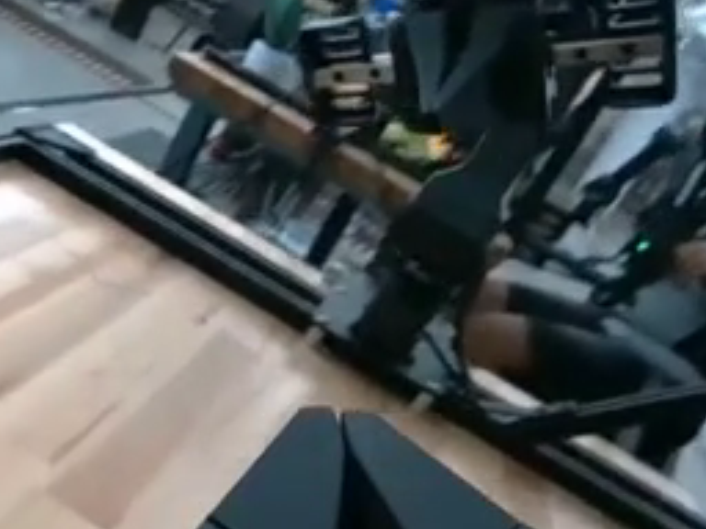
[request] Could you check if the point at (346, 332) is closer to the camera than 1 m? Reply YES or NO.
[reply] YES
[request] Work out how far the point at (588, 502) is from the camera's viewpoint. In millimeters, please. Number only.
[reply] 757
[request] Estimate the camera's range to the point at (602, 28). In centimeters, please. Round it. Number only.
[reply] 45
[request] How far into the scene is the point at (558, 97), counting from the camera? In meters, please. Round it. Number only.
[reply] 0.45
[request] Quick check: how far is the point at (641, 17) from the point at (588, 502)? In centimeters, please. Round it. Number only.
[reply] 45
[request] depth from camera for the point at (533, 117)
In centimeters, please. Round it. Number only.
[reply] 46
